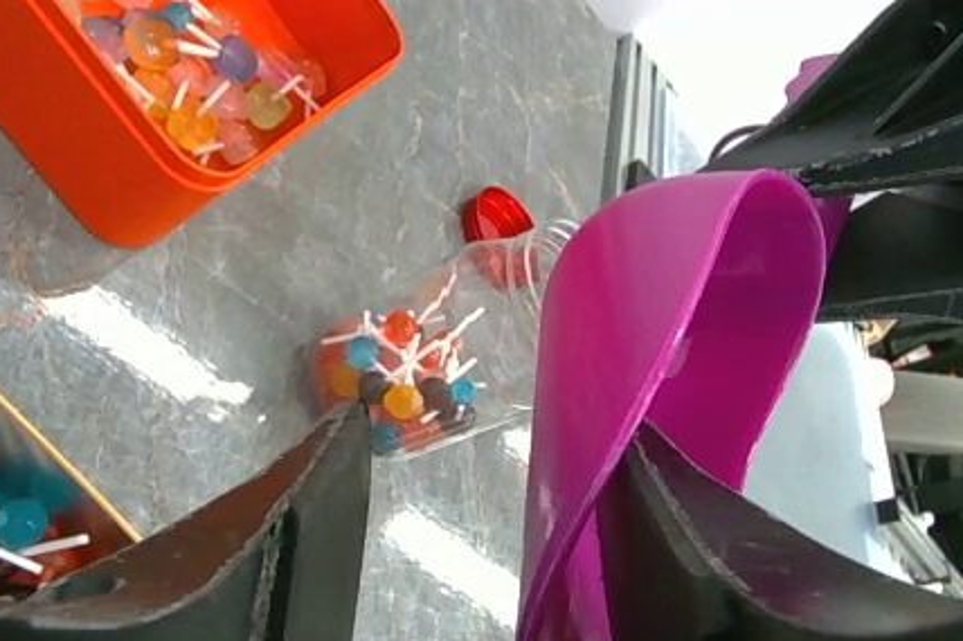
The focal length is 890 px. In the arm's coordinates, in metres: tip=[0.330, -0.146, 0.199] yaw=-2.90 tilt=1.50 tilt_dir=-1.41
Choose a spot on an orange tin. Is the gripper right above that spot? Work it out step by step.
Orange tin: pixel (28, 82)
Spot straight below the gripper: (480, 419)
Gap right in the picture ≈ -0.054 m
Gap up in the picture ≈ 0.165 m
Picture right, in the arm's axes = (cos(yaw), sin(yaw)) = (cos(-2.90), sin(-2.90)) = (-0.971, -0.239)
Picture up, in the arm's axes = (-sin(yaw), cos(yaw)) = (0.239, -0.971)
Move = gap right × picture right + gap up × picture up = -0.054 × (-0.971, -0.239) + 0.165 × (0.239, -0.971) = (0.092, -0.147) m
Goal = tip + move = (0.330, -0.146) + (0.092, -0.147) = (0.422, -0.293) m
Length of the move = √(0.092² + (-0.147)²) = 0.173 m
Lined up (within 0.02 m)? 0.173 ≥ 0.02, so no
